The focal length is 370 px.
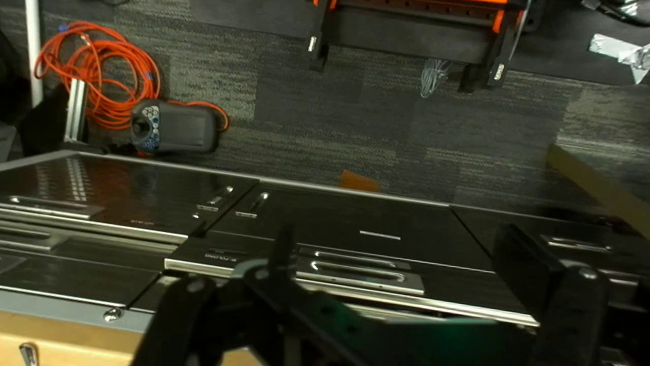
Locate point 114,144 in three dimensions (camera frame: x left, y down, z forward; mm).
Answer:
(752, -145, 1320)

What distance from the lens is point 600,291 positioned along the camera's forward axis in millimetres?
106

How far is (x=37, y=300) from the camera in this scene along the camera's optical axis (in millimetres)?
456

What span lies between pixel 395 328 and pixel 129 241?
0.654 m

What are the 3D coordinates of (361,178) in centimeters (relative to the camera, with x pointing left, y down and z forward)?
(-12.0, -2.4, 127.8)

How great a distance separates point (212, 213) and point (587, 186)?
3.158 ft

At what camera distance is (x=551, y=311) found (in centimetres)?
9.1

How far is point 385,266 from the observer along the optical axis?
2.153 feet

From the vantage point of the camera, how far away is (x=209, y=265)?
0.573 meters

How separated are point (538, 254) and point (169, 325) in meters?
0.119

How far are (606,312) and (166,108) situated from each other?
4.265 feet

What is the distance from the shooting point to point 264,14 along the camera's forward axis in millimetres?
498

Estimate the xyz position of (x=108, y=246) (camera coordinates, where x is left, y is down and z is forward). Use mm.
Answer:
(357, 101, 610)

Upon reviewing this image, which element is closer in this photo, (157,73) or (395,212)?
(395,212)

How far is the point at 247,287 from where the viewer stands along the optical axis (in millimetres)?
110

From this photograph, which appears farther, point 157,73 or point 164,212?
point 157,73

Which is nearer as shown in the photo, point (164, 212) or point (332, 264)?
point (332, 264)

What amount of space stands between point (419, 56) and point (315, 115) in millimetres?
769

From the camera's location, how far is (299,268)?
1.994ft

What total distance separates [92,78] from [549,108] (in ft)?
4.893

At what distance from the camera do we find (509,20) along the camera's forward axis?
1.477ft

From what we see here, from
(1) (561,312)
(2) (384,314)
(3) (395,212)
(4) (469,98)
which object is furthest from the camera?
(4) (469,98)

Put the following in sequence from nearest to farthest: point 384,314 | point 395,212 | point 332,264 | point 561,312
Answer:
1. point 561,312
2. point 384,314
3. point 332,264
4. point 395,212
